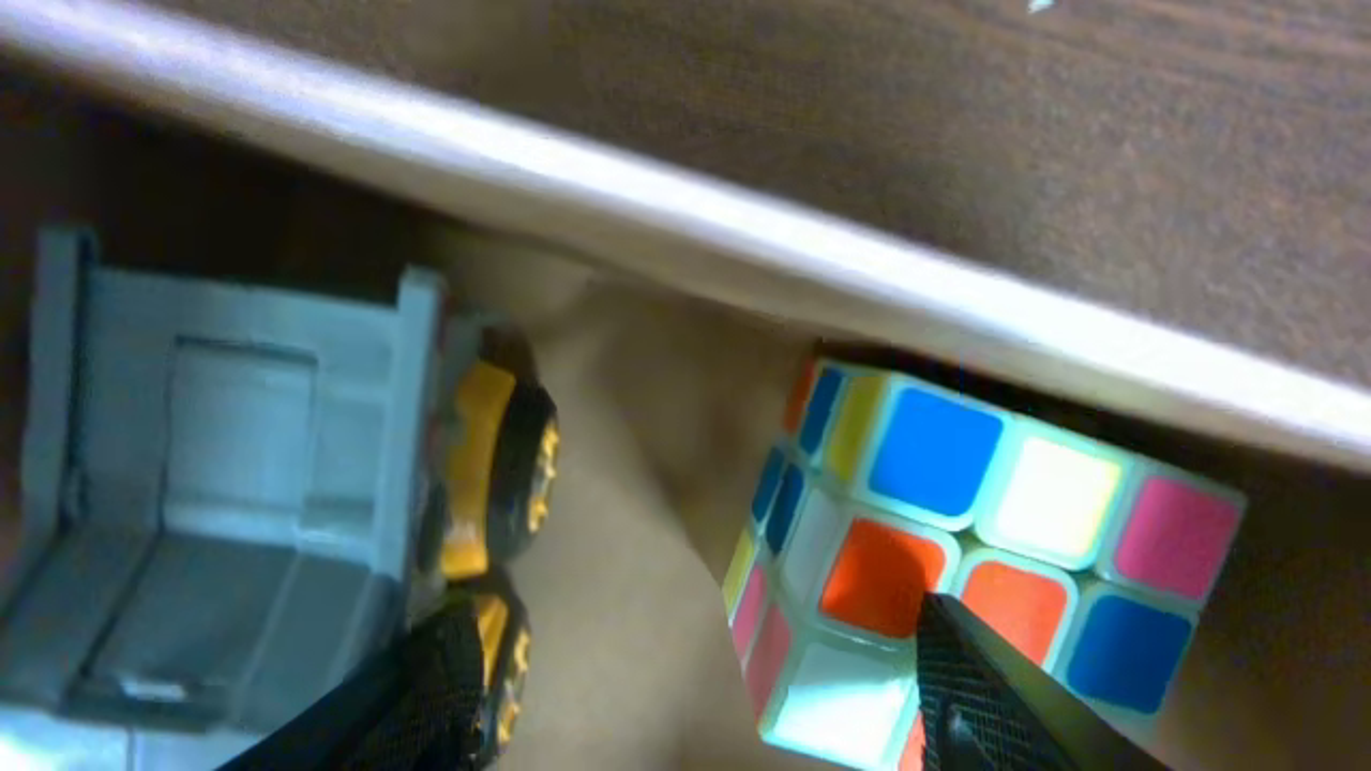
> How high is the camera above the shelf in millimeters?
149 millimetres
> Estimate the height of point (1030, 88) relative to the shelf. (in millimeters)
0 millimetres
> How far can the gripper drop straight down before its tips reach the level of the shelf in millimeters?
58 millimetres
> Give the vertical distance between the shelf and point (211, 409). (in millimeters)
52 millimetres
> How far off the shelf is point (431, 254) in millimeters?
0 millimetres
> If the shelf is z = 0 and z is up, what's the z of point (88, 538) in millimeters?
52 millimetres
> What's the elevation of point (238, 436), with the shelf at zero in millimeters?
52 millimetres
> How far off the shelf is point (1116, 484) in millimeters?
49 millimetres
